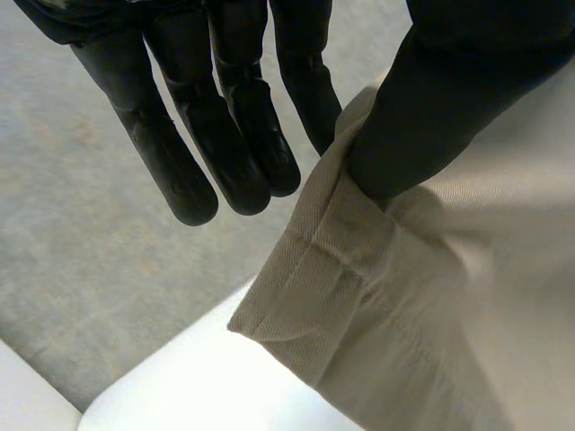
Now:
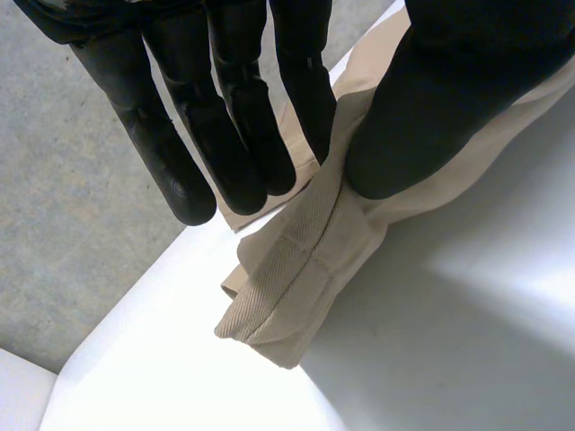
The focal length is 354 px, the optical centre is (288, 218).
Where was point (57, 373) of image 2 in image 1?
[81, 411]
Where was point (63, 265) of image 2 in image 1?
[115, 311]
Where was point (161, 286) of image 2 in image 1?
[203, 354]
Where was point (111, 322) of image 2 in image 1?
[146, 374]
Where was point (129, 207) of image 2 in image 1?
[185, 271]
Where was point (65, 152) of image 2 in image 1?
[146, 215]
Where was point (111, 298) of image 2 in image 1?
[147, 349]
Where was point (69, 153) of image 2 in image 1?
[149, 217]
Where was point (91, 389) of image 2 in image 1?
out of view
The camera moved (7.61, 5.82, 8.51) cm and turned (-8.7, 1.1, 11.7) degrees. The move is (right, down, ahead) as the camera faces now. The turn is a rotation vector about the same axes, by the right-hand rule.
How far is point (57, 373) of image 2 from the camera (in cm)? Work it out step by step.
Same point in image 1: (81, 411)
Lens distortion: small
Without the rotation = (81, 411) rotated by (8.7, -1.1, -11.7) degrees = (123, 383)
Disparity in x = 123 - 57 = 66 px
Pixels from centre = 123 - 288 = -165 px
Depth = (focal length * move right - pixels from centre * move ahead) / disparity = (354 * 7.61 - (-165) * 8.51) / 66 = (2693.94 - (-1404.15)) / 66 = 4098.09 / 66 = 62.1 cm
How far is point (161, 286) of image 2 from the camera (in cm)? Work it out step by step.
Same point in image 1: (203, 354)
Lens distortion: small
Without the rotation = (203, 354) rotated by (8.7, -1.1, -11.7) degrees = (223, 310)
Disparity in x = 223 - 161 = 62 px
Pixels from centre = 223 - 288 = -65 px
Depth = (focal length * move right - pixels from centre * move ahead) / disparity = (354 * 7.61 - (-65) * 8.51) / 62 = (2693.94 - (-553.15)) / 62 = 3247.09 / 62 = 52.4 cm
